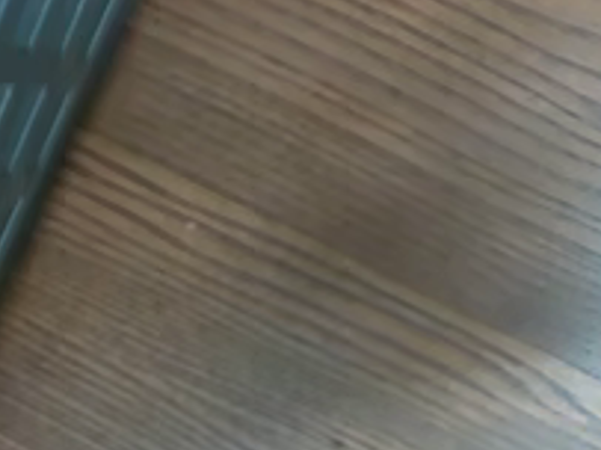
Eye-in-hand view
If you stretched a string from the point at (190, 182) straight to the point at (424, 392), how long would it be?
11 centimetres
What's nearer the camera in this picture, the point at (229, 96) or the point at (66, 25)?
The point at (66, 25)
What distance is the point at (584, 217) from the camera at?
33 centimetres
